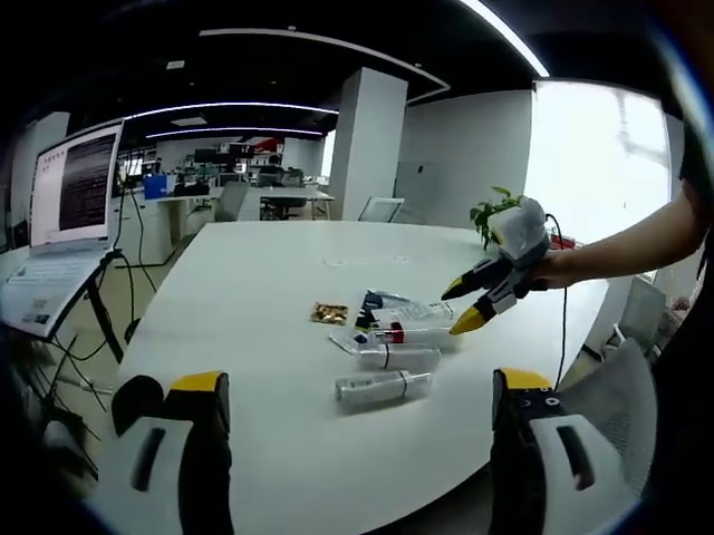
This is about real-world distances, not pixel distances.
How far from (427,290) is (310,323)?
32.0cm

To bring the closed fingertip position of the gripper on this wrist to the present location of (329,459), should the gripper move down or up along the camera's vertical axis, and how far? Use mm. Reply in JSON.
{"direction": "down", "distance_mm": 147}

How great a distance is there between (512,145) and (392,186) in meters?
1.790

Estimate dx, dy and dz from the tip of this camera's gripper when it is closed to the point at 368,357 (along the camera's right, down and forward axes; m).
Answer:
(0.012, 0.077, 0.190)

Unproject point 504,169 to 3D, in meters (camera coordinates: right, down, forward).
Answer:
(1.721, -1.167, 2.293)

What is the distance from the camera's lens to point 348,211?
3078 millimetres

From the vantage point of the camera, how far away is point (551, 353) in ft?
1.149

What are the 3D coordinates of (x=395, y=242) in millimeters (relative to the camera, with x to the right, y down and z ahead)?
(140, -102, 986)

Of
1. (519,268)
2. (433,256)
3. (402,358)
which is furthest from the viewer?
(433,256)

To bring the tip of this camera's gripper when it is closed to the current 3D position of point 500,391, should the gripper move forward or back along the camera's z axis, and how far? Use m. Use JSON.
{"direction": "back", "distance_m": 0.039}

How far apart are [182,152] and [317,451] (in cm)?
754.1

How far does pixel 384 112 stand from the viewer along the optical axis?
268.0cm

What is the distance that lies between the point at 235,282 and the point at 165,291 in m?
0.181

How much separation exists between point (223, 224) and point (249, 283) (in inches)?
25.62

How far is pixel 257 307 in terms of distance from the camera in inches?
16.58

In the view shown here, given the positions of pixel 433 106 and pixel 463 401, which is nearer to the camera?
pixel 463 401

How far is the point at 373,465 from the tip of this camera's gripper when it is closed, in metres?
0.162

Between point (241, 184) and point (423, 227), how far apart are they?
64.44 inches

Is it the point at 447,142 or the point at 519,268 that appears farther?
the point at 447,142

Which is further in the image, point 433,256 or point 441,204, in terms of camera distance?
point 441,204

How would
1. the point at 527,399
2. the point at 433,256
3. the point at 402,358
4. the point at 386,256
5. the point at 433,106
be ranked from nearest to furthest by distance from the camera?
1. the point at 527,399
2. the point at 402,358
3. the point at 386,256
4. the point at 433,256
5. the point at 433,106

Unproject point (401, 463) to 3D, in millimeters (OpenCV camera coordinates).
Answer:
(41, 206, 180)

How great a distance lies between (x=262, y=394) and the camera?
243 millimetres

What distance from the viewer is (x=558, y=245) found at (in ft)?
4.087

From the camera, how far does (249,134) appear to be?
207.11 inches

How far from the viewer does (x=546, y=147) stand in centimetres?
176.7

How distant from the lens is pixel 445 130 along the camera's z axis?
302.0 cm
